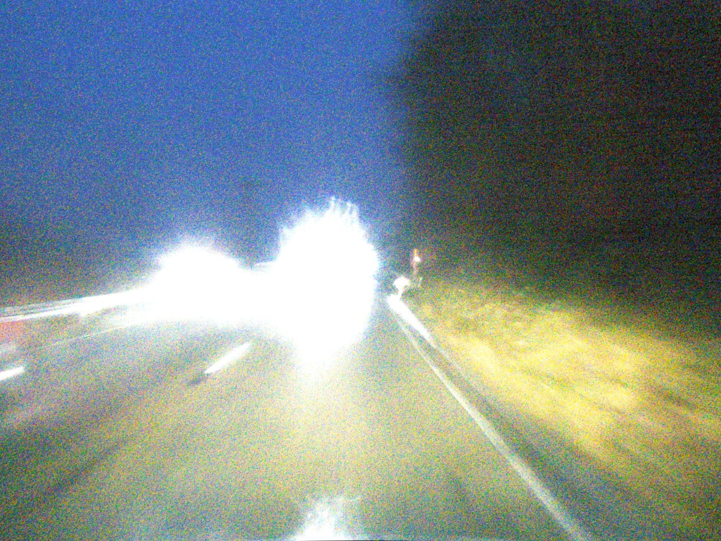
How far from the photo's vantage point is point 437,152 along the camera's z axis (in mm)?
37780

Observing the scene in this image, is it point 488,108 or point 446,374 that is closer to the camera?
point 446,374

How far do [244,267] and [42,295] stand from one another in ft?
85.9

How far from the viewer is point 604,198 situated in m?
14.6

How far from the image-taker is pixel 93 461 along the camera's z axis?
5.84 m

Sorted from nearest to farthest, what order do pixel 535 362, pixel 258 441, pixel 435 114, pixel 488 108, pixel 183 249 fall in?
pixel 258 441 < pixel 535 362 < pixel 488 108 < pixel 435 114 < pixel 183 249

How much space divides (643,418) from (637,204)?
873 centimetres

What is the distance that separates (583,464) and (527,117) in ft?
42.2

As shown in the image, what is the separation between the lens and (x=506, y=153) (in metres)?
20.5

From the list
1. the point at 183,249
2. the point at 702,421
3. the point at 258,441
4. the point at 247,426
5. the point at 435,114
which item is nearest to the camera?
the point at 702,421

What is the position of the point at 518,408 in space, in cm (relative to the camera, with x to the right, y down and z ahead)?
(169, 141, 780)

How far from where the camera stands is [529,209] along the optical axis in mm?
20180

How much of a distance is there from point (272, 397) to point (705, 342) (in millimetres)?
4749

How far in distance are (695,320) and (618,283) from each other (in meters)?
2.32

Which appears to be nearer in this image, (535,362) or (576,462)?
(576,462)

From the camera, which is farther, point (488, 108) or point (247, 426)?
point (488, 108)

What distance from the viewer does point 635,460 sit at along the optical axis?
5.72m

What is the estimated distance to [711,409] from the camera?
19.5 ft

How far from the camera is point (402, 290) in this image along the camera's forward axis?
142 feet

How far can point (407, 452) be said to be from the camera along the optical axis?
20.3ft

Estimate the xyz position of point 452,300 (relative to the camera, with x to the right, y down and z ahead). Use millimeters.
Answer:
(2784, 874, 22056)

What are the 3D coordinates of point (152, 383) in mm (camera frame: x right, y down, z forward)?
(-2748, 1422, 9627)

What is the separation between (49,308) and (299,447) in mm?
3135
